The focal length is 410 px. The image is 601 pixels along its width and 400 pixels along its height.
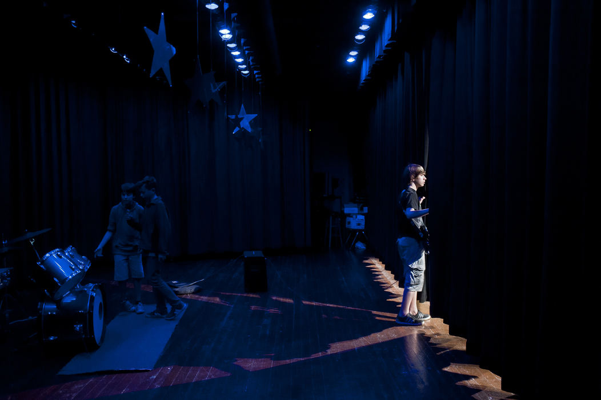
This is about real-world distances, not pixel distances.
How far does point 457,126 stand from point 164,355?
3.43 metres

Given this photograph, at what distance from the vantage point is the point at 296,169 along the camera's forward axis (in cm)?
930

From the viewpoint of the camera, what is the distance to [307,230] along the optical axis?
941 cm

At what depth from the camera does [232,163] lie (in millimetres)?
8883

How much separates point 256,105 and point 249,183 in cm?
174

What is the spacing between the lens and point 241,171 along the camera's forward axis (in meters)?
8.93

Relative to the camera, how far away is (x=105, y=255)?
26.4 feet

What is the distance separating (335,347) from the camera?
151 inches

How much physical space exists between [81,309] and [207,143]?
5.63 metres

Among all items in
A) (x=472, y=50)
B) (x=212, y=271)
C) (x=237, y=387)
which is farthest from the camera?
(x=212, y=271)

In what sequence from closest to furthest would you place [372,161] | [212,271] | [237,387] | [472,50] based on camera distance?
[237,387], [472,50], [212,271], [372,161]

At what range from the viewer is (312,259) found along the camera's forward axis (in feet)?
27.6

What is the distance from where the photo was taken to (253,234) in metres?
9.05

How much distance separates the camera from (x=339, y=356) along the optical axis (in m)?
3.60

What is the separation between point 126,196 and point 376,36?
4.32 metres

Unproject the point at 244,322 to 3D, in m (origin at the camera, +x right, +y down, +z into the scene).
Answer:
(-0.63, 1.38, 4.61)

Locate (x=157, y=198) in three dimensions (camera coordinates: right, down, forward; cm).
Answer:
(-157, -2, 453)

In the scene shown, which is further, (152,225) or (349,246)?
(349,246)

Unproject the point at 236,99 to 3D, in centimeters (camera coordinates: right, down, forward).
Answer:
(-138, -218, 888)

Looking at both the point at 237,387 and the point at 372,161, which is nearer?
the point at 237,387

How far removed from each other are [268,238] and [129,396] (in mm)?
6219

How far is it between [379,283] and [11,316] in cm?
488

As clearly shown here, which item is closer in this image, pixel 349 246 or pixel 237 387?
pixel 237 387
